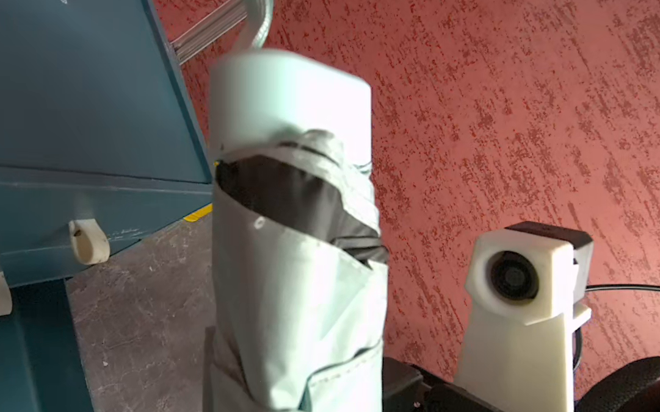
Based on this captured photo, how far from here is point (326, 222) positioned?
0.275 feet

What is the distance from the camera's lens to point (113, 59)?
0.713 ft

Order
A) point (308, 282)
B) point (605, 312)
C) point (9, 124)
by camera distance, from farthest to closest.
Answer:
point (605, 312) > point (9, 124) > point (308, 282)

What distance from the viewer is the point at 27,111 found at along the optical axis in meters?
0.147

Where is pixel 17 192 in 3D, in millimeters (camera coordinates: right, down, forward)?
(-112, -5, 134)

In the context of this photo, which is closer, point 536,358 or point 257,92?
point 257,92

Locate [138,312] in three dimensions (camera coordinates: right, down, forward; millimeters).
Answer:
(-225, 118, 454)

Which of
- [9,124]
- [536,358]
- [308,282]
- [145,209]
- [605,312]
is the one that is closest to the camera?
[308,282]

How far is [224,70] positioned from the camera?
0.292 ft

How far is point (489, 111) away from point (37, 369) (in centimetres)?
72.0

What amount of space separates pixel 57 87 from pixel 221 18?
2.525 ft

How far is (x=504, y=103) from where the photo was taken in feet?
2.414

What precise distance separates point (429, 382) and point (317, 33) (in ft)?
2.423

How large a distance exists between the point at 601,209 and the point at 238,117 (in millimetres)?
746

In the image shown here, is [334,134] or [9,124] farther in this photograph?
[9,124]

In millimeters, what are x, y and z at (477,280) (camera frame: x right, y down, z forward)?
(63, 31, 192)

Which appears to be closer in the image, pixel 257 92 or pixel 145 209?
pixel 257 92

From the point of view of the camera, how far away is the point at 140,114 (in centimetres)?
22.3

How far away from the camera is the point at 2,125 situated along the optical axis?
0.441 ft

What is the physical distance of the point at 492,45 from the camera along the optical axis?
743 millimetres

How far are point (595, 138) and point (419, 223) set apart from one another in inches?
11.29

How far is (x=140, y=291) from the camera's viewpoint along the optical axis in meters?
0.471

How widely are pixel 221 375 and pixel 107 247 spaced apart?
5.73 inches
